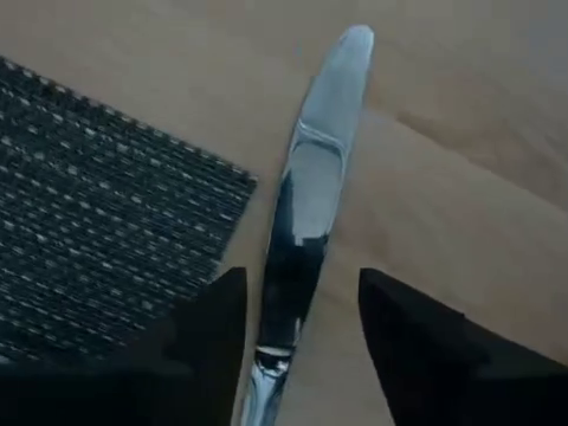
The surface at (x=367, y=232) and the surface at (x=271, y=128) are 47 mm apart.
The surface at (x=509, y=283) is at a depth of 136 mm.
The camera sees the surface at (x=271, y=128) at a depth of 124 mm.
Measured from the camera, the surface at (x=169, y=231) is 117 mm away.
